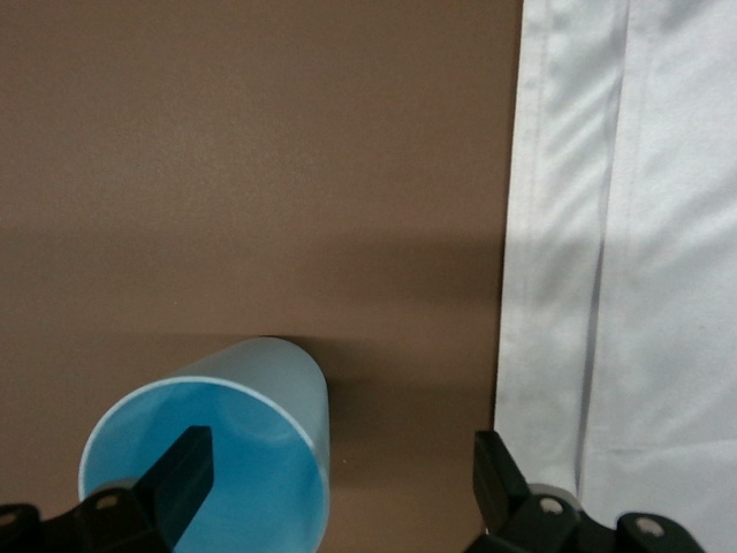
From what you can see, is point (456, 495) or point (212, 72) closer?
point (212, 72)

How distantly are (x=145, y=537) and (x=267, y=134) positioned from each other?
16.1 cm

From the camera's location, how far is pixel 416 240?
0.667 ft

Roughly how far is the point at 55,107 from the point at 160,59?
0.053m

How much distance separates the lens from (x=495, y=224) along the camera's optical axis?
0.661 ft

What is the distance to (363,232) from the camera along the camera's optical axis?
20.3cm

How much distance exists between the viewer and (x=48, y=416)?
21.8cm

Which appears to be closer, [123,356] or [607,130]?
[607,130]

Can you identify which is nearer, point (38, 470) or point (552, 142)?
point (552, 142)

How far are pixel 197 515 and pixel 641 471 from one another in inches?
7.99

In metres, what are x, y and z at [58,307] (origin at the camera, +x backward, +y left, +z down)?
(-0.211, 0.149, 0.012)

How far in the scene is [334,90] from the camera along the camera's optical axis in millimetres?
195

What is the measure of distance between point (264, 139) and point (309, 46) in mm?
44

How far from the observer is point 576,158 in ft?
0.641

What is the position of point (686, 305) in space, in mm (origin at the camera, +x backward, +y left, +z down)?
(-203, -144, 11)

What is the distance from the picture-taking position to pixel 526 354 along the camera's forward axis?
208 millimetres

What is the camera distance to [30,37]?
194 millimetres
